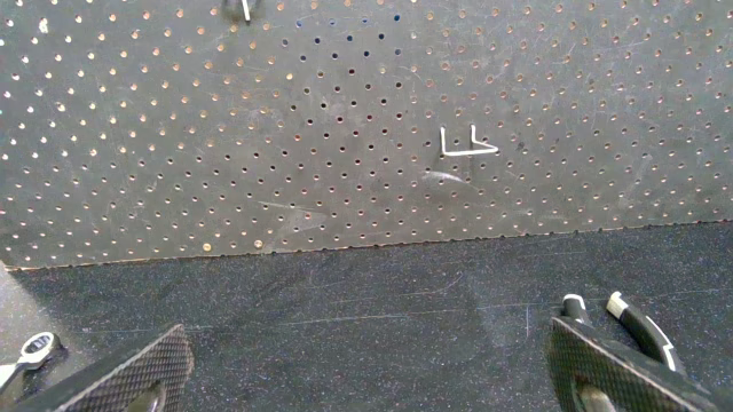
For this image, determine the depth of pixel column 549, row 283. ~31.9 cm
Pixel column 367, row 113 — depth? ~32.0 cm
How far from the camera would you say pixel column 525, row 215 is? ~36.8 cm
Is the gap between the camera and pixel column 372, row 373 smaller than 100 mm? no
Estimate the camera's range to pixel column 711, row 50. ~30.8 cm
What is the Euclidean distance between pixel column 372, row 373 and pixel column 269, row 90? ~23.4 cm
